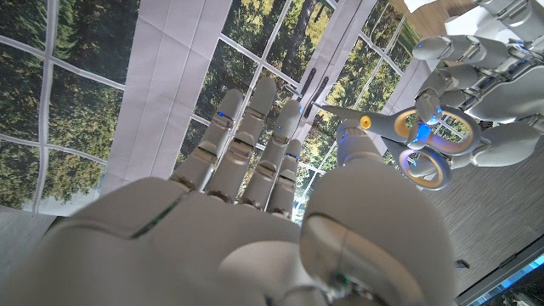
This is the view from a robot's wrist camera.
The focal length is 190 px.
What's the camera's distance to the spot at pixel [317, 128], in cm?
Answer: 61 cm
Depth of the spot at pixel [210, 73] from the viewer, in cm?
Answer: 48 cm
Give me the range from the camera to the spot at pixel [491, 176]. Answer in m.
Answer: 1.35 m
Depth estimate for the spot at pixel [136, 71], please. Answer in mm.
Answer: 433 mm
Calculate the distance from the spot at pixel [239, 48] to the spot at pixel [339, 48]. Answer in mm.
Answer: 280 mm
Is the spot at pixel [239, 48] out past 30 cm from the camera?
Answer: yes
